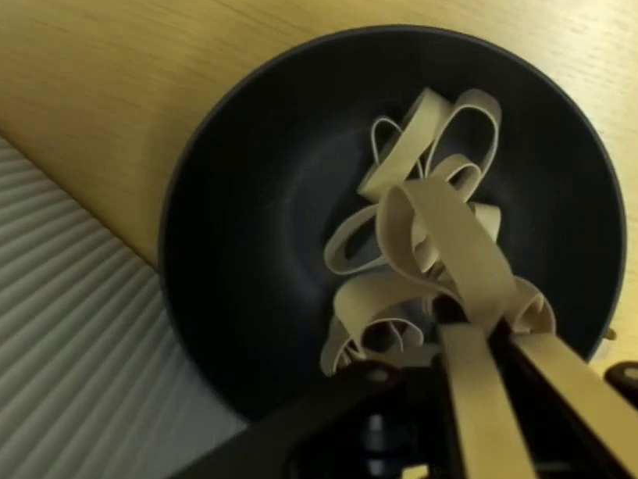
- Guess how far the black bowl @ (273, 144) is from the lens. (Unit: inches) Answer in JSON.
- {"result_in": 9.7}
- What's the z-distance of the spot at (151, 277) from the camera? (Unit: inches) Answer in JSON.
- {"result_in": 11.0}
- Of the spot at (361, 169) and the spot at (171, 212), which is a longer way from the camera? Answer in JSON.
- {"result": "spot at (361, 169)"}
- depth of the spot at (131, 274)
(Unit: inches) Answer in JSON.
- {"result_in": 10.5}
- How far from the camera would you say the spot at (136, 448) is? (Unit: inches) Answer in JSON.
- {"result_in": 7.4}
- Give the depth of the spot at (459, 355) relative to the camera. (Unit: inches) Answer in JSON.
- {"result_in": 4.8}
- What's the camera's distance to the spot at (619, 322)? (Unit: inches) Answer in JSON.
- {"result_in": 11.2}
